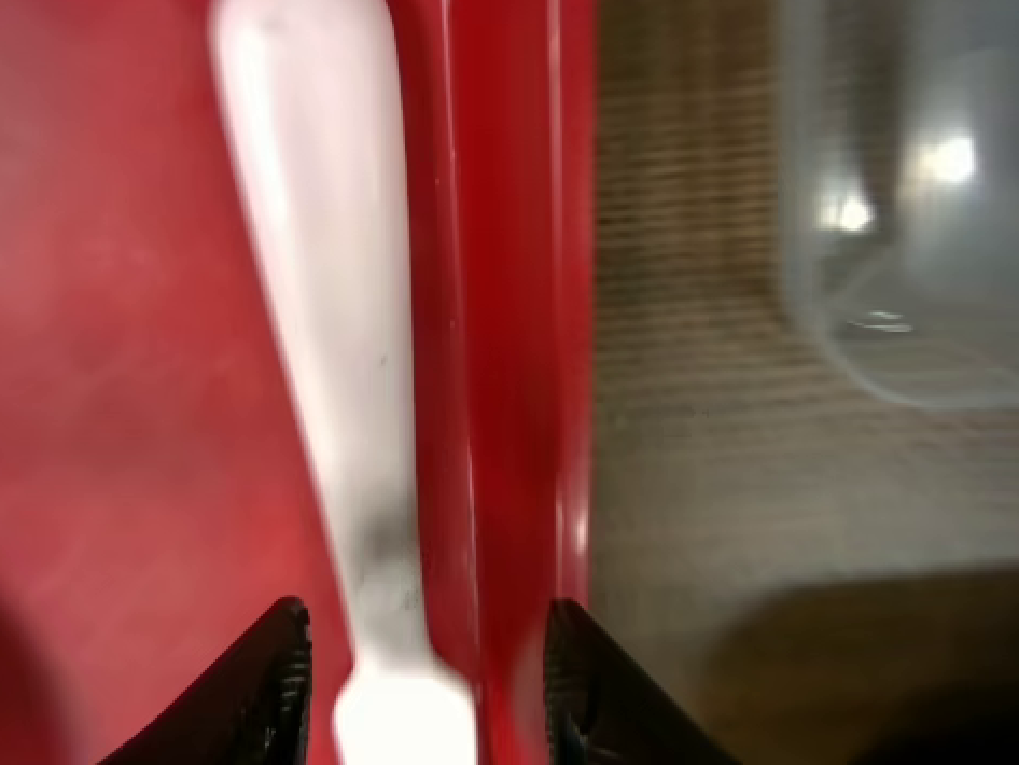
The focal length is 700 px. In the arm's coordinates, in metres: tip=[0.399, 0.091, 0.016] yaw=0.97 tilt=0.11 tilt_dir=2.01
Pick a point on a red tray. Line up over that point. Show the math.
Red tray: pixel (29, 483)
Spot straight below the gripper: (420, 555)
Gap right in the picture: about -0.061 m
Gap up in the picture: about 0.011 m
Picture right, in the arm's axes = (cos(yaw), sin(yaw)) = (cos(0.97), sin(0.97)) = (0.565, 0.825)
Picture up, in the arm's axes = (-sin(yaw), cos(yaw)) = (-0.825, 0.565)
Move = gap right * picture right + gap up * picture up = -0.061 * (0.565, 0.825) + 0.011 * (-0.825, 0.565) = (-0.044, -0.044) m
New position = tip + move = (0.399, 0.091) + (-0.044, -0.044) = (0.355, 0.047) m
Distance to move = sqrt((-0.044)^2 + (-0.044)^2) = 0.062 m
Lined up before moving (within 0.02 m)? 0.062 >= 0.02, so no
